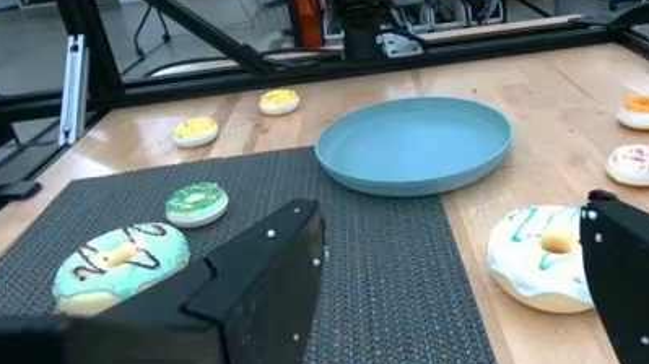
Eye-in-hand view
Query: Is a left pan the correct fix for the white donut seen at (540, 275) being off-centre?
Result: No.
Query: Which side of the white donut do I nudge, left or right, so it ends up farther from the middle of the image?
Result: Left.
